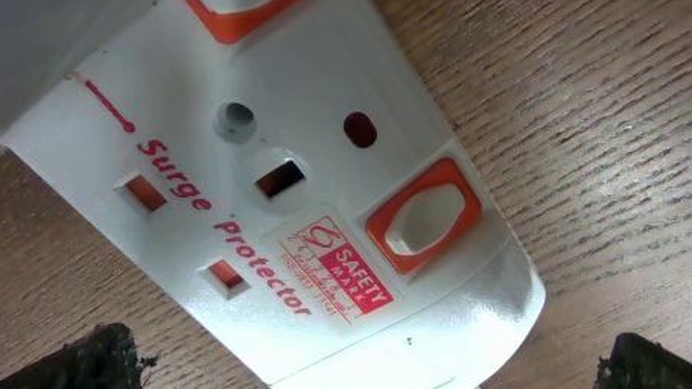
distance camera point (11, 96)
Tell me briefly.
The distance between the lens and point (11, 96) is 2.8 inches.
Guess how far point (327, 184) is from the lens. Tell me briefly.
The depth of point (327, 184) is 3.5 inches.
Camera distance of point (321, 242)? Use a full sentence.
In this image, the depth of point (321, 242) is roughly 3.7 inches.
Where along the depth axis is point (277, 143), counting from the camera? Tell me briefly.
Judging by eye, point (277, 143) is 3.4 inches from the camera.
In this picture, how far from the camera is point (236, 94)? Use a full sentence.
The distance from the camera to point (236, 94) comes out to 3.2 inches.
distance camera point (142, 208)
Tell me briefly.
The depth of point (142, 208) is 3.6 inches.
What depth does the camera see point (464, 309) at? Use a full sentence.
In this image, the depth of point (464, 309) is roughly 4.1 inches.
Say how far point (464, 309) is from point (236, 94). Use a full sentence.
The segment joining point (464, 309) and point (236, 94) has a length of 2.5 inches.
